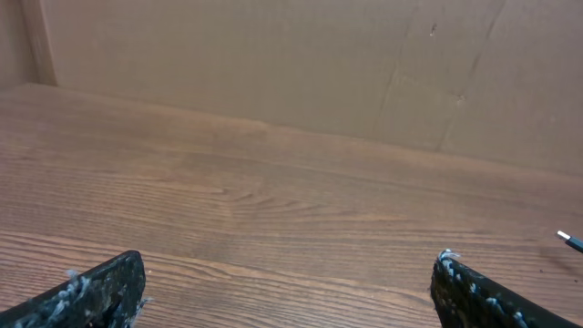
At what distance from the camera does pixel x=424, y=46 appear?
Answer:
537 mm.
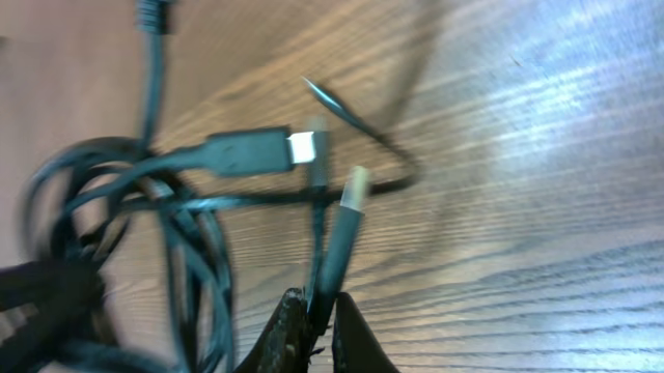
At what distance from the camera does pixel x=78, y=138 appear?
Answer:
541 mm.
